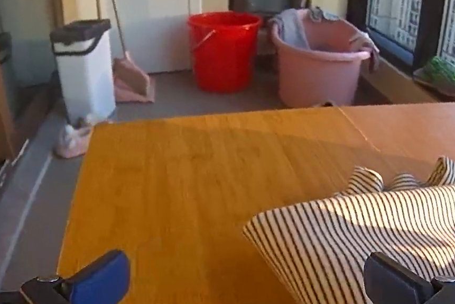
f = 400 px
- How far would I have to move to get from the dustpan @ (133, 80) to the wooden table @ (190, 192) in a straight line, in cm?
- About 148.6 centimetres.
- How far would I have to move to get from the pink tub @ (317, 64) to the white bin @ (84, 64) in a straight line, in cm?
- About 86.2 centimetres.
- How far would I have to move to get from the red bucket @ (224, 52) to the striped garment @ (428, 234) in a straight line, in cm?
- About 152.3 centimetres.
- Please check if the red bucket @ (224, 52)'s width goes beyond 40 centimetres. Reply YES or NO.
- NO.
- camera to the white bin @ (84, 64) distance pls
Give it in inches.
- About 51.8 inches.
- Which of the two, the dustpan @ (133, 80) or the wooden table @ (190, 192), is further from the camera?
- The dustpan.
